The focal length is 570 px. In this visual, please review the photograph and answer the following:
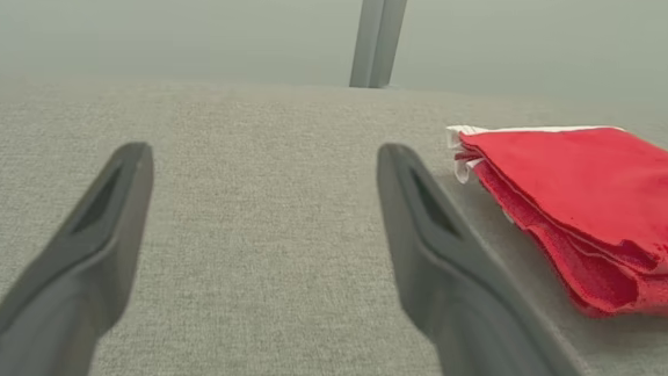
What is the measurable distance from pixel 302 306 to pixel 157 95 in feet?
0.851

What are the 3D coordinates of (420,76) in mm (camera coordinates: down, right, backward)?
(-179, 135, -909)

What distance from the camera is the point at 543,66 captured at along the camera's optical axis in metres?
0.935

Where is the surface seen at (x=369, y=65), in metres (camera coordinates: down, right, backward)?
(-0.190, 0.055, -0.875)

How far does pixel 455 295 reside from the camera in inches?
3.27

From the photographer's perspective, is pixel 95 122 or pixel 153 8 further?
pixel 153 8

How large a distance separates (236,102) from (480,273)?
1.353 ft

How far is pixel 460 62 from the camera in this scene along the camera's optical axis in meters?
0.907

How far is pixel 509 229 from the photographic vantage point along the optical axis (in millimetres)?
368

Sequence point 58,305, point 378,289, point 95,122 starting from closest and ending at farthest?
point 58,305
point 378,289
point 95,122

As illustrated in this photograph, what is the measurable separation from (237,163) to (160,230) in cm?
8.8

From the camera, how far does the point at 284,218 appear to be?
34.1cm

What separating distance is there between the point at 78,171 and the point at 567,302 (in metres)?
0.297

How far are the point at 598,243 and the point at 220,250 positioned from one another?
0.609 feet

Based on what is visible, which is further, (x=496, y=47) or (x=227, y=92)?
(x=496, y=47)

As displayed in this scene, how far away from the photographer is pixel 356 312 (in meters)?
0.293

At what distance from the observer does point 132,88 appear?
468mm

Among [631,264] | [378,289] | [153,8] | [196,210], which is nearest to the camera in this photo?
[631,264]

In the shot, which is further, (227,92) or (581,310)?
(227,92)

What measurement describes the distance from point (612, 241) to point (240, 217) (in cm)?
19.0

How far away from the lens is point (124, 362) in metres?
0.247

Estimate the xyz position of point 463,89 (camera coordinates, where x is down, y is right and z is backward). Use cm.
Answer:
(-15.9, 20.5, -93.3)

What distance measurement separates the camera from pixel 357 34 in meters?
0.841
